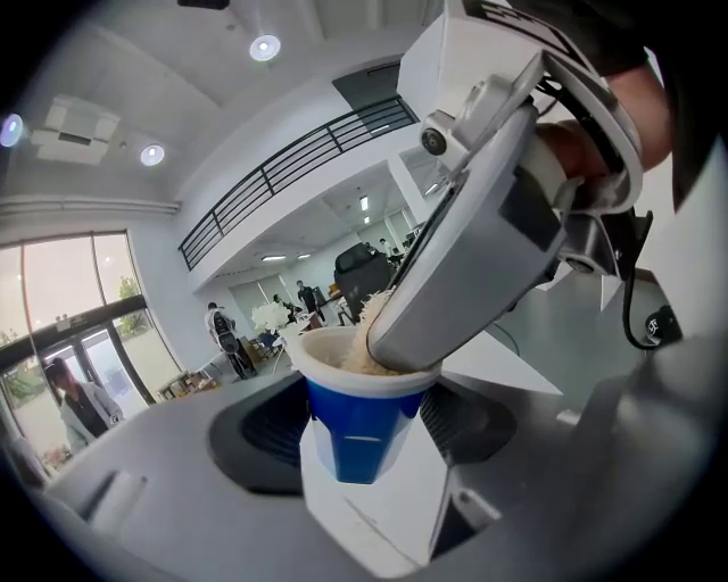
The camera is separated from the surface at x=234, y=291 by 4.6 m.
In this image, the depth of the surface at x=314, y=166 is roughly 2.7 m.
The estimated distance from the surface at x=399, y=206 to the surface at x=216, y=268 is 5.5 m.
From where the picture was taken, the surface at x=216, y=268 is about 3.1 m away.
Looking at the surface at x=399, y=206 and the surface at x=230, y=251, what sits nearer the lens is the surface at x=230, y=251.
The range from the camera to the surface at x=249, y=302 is 5.1 m.
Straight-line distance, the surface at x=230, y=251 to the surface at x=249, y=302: 2.6 m.
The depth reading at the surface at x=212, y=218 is 3.0 m.
